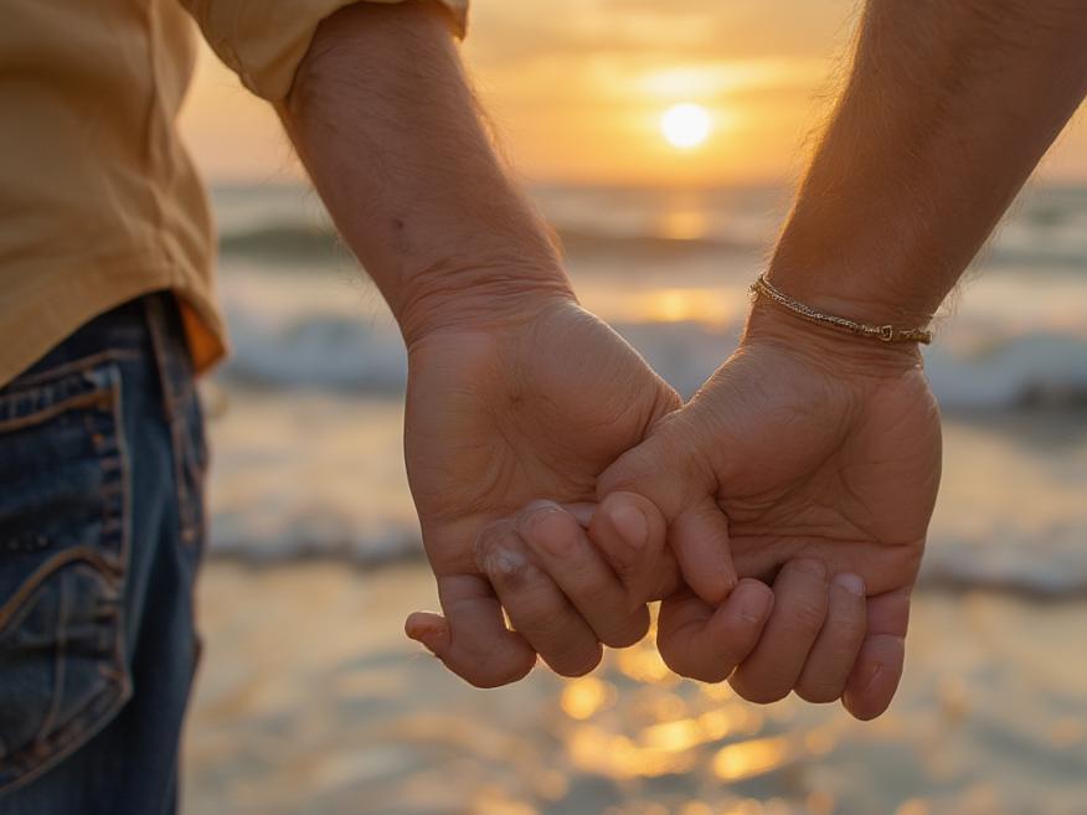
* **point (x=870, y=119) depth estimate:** 774 millimetres
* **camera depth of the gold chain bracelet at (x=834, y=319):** 822 millimetres
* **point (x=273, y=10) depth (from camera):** 795 millimetres
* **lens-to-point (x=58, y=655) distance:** 776 millimetres
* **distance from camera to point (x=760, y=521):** 870 millimetres
